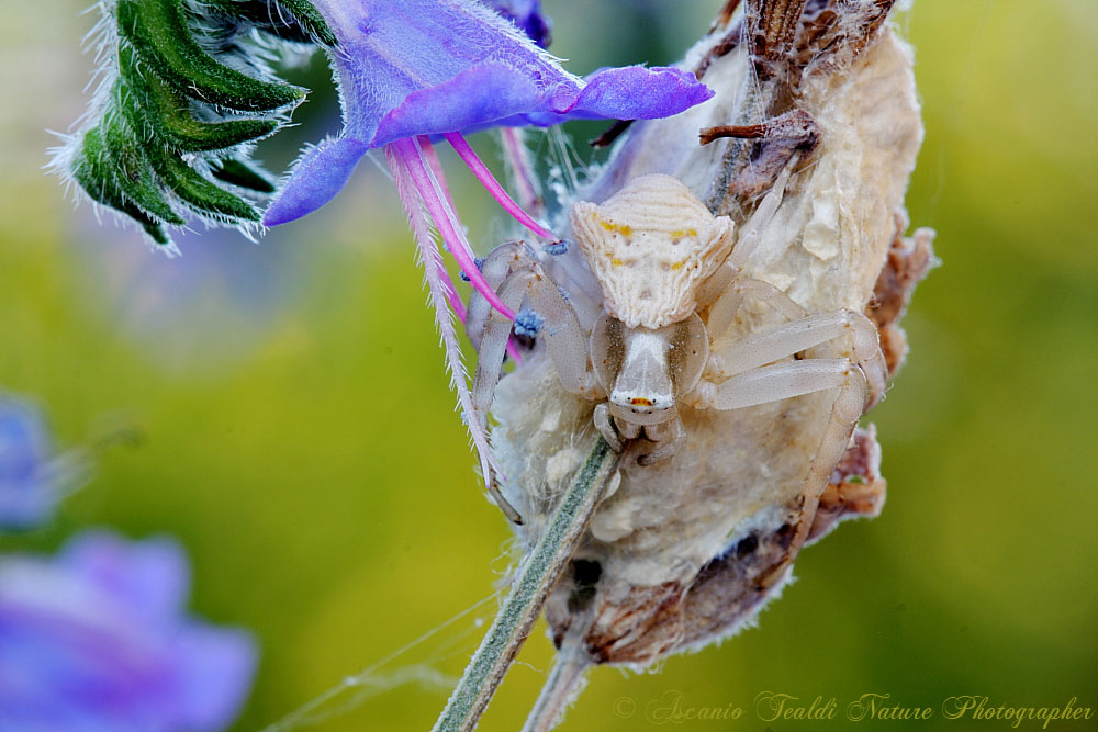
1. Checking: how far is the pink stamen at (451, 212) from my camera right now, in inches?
2.0 inches
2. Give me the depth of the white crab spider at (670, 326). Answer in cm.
5.1 centimeters
